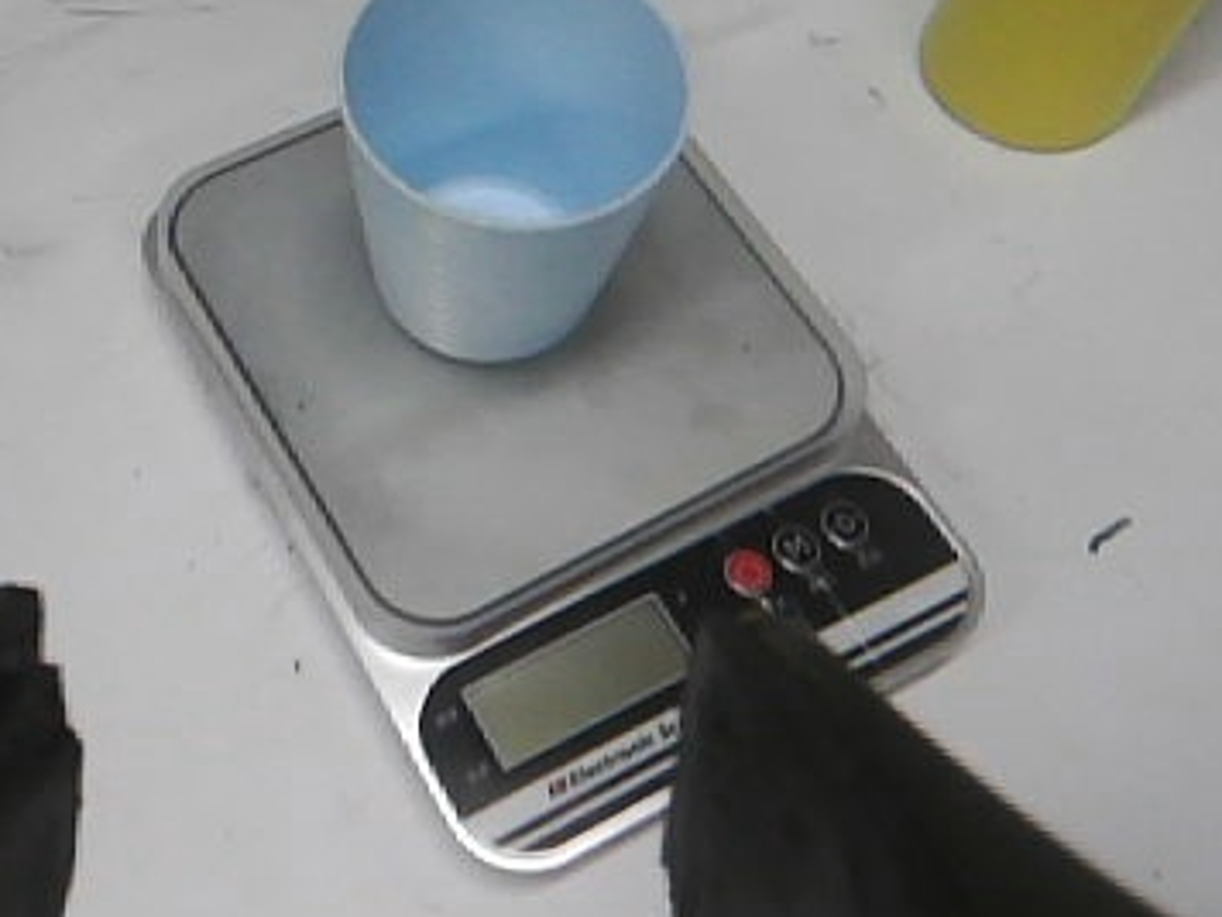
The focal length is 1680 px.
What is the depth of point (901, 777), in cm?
9.3
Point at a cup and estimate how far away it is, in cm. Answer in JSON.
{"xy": [513, 84], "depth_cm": 39.7}
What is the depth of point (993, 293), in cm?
47.5
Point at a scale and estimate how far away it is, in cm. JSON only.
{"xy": [520, 530], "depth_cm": 39.6}
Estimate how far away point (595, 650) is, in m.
0.398
